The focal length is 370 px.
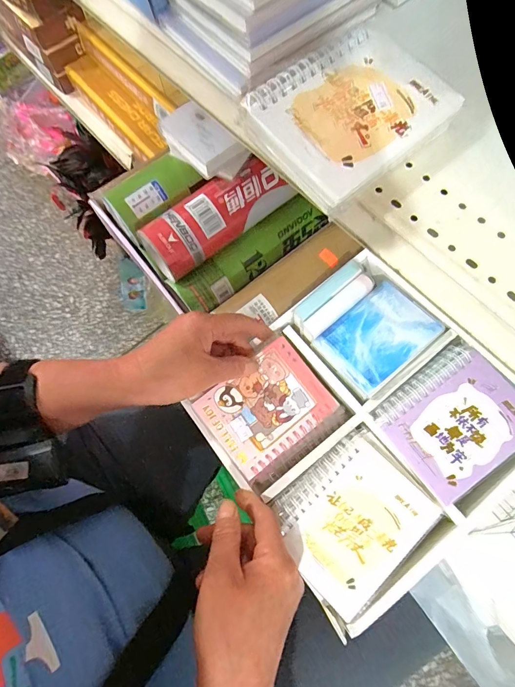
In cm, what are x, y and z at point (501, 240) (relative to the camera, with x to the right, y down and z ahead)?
(15.2, -6.4, 23.2)

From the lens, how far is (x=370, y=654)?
1.070ft

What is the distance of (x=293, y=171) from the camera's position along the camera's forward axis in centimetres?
23.7

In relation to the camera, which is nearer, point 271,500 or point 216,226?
point 271,500

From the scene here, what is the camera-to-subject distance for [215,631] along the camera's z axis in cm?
23.2

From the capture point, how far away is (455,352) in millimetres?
344

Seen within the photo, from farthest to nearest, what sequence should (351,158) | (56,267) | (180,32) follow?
(56,267)
(180,32)
(351,158)

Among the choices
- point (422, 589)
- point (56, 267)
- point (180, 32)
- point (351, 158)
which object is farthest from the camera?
point (56, 267)

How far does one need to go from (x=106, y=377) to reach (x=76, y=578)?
0.144 m

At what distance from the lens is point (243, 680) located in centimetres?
21.9

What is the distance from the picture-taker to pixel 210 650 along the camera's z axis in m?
0.226

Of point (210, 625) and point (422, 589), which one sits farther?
point (422, 589)

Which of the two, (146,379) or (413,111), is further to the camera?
(146,379)

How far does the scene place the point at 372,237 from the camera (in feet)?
0.857

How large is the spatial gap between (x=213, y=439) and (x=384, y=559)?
0.172m

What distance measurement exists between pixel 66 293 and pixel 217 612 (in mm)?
1045

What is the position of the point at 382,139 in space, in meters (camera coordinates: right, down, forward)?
(0.078, -0.127, 0.231)

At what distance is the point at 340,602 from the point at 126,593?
16.6 cm

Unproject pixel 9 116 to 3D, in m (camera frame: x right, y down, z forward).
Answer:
(-0.684, -0.625, 1.025)

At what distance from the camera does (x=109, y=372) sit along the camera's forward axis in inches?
11.58

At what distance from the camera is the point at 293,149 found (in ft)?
0.761

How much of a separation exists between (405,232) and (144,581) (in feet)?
1.075
